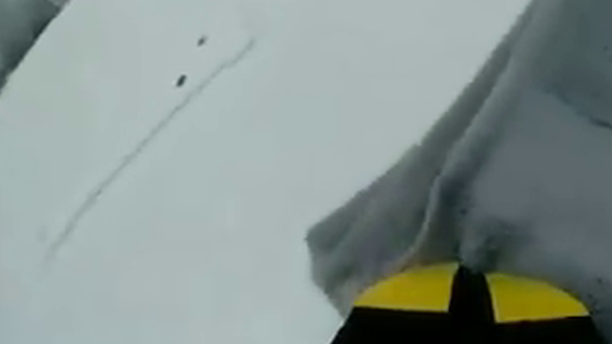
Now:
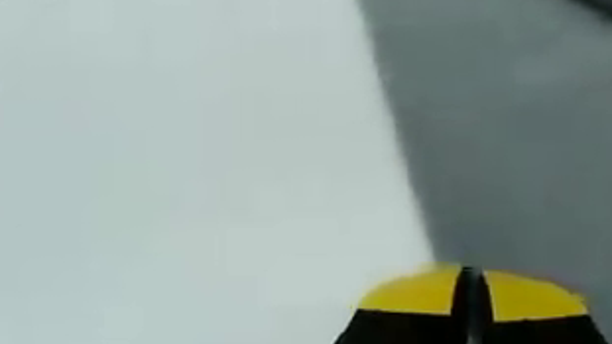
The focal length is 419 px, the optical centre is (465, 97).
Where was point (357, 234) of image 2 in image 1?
out of view
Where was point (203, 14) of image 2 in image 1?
out of view
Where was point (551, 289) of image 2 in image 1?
on the gripper
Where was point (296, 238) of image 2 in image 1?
out of view
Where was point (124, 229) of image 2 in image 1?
out of view
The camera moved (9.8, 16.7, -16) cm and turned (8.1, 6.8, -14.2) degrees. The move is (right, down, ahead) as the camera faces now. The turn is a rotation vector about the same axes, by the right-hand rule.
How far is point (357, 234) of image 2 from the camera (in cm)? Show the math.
Same point in image 1: out of view, so can't triangulate
Depth ≈ 14.4 cm
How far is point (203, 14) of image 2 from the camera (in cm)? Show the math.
Same point in image 1: out of view, so can't triangulate
Depth ≈ 24.2 cm
